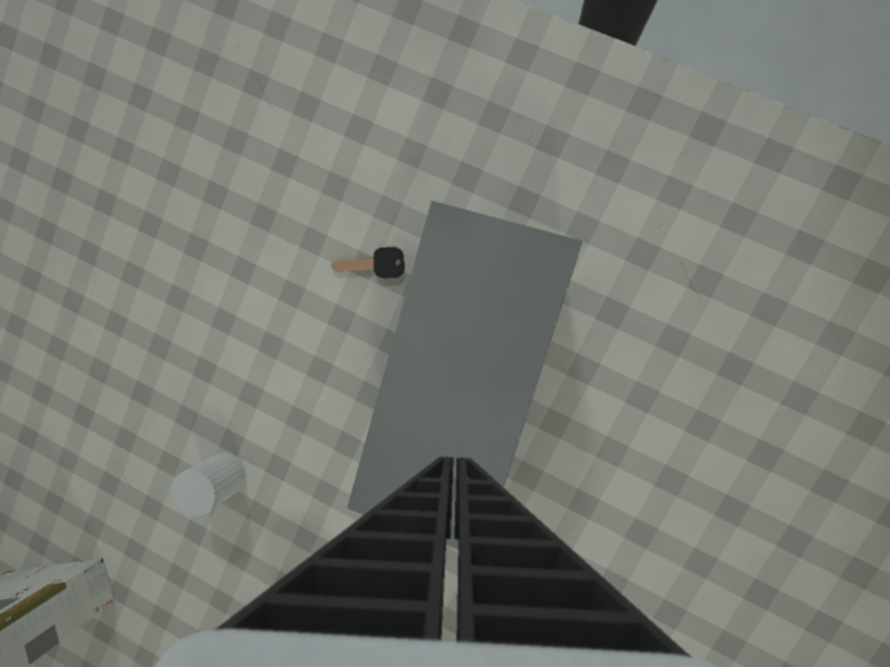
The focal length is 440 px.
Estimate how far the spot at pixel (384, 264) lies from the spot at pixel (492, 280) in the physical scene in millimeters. 103 mm
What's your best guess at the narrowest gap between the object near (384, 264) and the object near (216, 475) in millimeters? 142 mm
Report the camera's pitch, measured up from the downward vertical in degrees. 10°
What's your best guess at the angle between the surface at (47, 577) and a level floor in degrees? 90°
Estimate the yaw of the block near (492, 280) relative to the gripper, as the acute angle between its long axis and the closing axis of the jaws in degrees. 76°
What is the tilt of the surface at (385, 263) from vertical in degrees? 90°
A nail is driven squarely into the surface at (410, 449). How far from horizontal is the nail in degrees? 90°
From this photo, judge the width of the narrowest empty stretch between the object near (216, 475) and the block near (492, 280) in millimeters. 104 mm
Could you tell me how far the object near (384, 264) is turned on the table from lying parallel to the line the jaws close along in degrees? 4°
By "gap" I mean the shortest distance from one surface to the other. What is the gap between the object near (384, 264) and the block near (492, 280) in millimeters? 23 mm
